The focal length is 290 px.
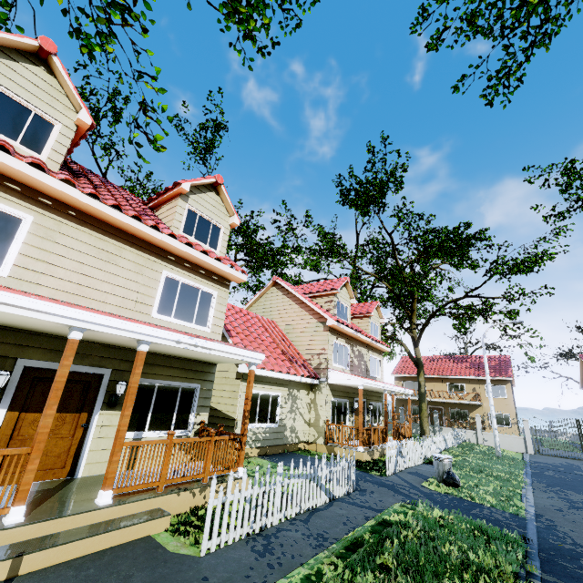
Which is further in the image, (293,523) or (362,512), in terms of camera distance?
(362,512)

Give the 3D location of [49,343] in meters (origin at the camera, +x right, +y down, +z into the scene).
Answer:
(-5.08, 1.10, 6.12)

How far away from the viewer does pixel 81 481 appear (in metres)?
5.96

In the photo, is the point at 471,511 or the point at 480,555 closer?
the point at 480,555

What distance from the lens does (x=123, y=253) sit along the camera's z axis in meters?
7.59

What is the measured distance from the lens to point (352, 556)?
4.95m

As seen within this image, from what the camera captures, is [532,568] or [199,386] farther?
[199,386]

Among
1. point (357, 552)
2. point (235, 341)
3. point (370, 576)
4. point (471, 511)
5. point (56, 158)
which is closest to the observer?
point (370, 576)

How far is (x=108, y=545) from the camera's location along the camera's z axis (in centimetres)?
450

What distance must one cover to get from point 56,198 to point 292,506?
865 cm

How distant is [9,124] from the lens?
612 centimetres

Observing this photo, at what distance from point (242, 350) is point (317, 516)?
4142mm

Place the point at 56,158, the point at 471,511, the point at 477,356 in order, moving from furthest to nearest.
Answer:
the point at 477,356 → the point at 471,511 → the point at 56,158

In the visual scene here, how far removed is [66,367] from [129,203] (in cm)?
531

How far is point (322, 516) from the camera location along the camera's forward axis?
21.5ft

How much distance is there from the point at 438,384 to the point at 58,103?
138 ft

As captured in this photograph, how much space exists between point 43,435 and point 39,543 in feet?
4.52

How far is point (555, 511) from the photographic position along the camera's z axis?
892 cm

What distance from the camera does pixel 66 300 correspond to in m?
6.47

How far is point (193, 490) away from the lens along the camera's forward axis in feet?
20.2

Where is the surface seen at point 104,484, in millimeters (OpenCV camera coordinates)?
(-3251, 3346, 5062)

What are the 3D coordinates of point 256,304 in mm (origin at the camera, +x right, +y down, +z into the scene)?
(-2361, 889, 19625)

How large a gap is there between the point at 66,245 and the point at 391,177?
19266 mm
